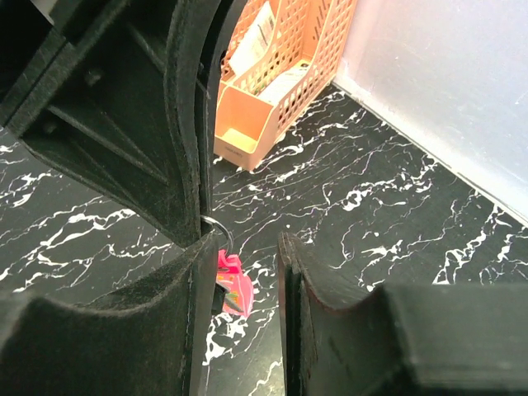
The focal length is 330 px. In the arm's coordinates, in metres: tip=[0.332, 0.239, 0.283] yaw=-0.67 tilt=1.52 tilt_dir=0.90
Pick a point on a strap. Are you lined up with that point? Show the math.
Strap: at (237, 285)
Where the gripper would land if lowered vertically: (245, 277)
Gap right in the image ~ -0.005 m
Gap up in the image ~ -0.005 m
Image right, in the arm's axes = (cos(yaw), sin(yaw)) = (cos(-0.67), sin(-0.67)) = (0.784, -0.621)
Image up, in the arm's axes = (-sin(yaw), cos(yaw)) = (0.621, 0.784)
Move = gap right * image right + gap up * image up = -0.005 * (0.784, -0.621) + (-0.005) * (0.621, 0.784) = (-0.007, -0.001) m
Goal = tip + move = (0.332, 0.239) + (-0.007, -0.001) = (0.325, 0.238) m
Length of the move = sqrt((-0.007)**2 + (-0.001)**2) = 0.007 m
Lined up (within 0.02 m)? 0.007 < 0.02, so yes
